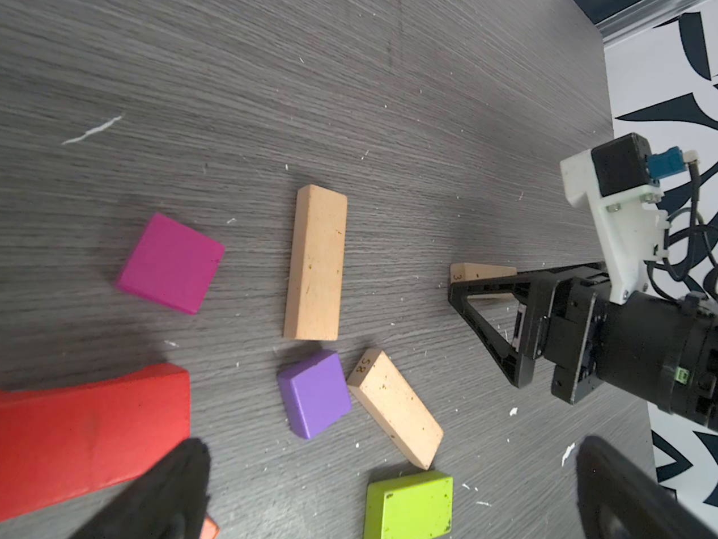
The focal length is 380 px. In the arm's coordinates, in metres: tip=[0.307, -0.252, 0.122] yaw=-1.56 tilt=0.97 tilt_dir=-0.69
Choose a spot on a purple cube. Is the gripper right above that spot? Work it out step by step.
Purple cube: at (315, 394)
Where the gripper would land: (221, 406)
Error right in the image ≈ 0.040 m
Error up in the image ≈ 0.003 m
Image right, in the arm's axes = (cos(yaw), sin(yaw)) = (cos(-1.56), sin(-1.56)) = (0.011, -1.000)
Image up, in the arm's axes = (-sin(yaw), cos(yaw)) = (1.000, 0.011)
Move = error right × image right + error up × image up = 0.040 × (0.011, -1.000) + 0.003 × (1.000, 0.011) = (0.003, -0.040) m
New position = tip + move = (0.307, -0.252) + (0.003, -0.040) = (0.310, -0.292) m
Distance to move = √(0.003² + (-0.040)²) = 0.040 m
Lined up (within 0.02 m)? 0.040 ≥ 0.02, so no
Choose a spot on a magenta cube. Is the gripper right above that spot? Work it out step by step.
Magenta cube: at (168, 274)
Where the gripper would land: (221, 406)
Error right in the image ≈ -0.030 m
Error up in the image ≈ 0.051 m
Image right, in the arm's axes = (cos(yaw), sin(yaw)) = (cos(-1.56), sin(-1.56)) = (0.011, -1.000)
Image up, in the arm's axes = (-sin(yaw), cos(yaw)) = (1.000, 0.011)
Move = error right × image right + error up × image up = -0.030 × (0.011, -1.000) + 0.051 × (1.000, 0.011) = (0.051, 0.031) m
New position = tip + move = (0.307, -0.252) + (0.051, 0.031) = (0.358, -0.221) m
Distance to move = √(0.051² + 0.031²) = 0.060 m
Lined up (within 0.02 m)? 0.060 ≥ 0.02, so no
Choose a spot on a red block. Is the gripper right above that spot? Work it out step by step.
Red block: at (28, 449)
Where the gripper would land: (221, 406)
Error right in the image ≈ -0.064 m
Error up in the image ≈ 0.001 m
Image right, in the arm's axes = (cos(yaw), sin(yaw)) = (cos(-1.56), sin(-1.56)) = (0.011, -1.000)
Image up, in the arm's axes = (-sin(yaw), cos(yaw)) = (1.000, 0.011)
Move = error right × image right + error up × image up = -0.064 × (0.011, -1.000) + 0.001 × (1.000, 0.011) = (0.000, 0.064) m
New position = tip + move = (0.307, -0.252) + (0.000, 0.064) = (0.307, -0.188) m
Distance to move = √(0.000² + 0.064²) = 0.064 m
Lined up (within 0.02 m)? 0.064 ≥ 0.02, so no
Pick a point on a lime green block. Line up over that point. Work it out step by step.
Lime green block: at (410, 503)
Where the gripper would land: (221, 406)
Error right in the image ≈ 0.107 m
Error up in the image ≈ -0.060 m
Image right, in the arm's axes = (cos(yaw), sin(yaw)) = (cos(-1.56), sin(-1.56)) = (0.011, -1.000)
Image up, in the arm's axes = (-sin(yaw), cos(yaw)) = (1.000, 0.011)
Move = error right × image right + error up × image up = 0.107 × (0.011, -1.000) + (-0.060) × (1.000, 0.011) = (-0.059, -0.108) m
New position = tip + move = (0.307, -0.252) + (-0.059, -0.108) = (0.248, -0.360) m
Distance to move = √((-0.059)² + (-0.108)²) = 0.123 m
Lined up to begin with (within 0.02 m)? 0.123 ≥ 0.02, so no
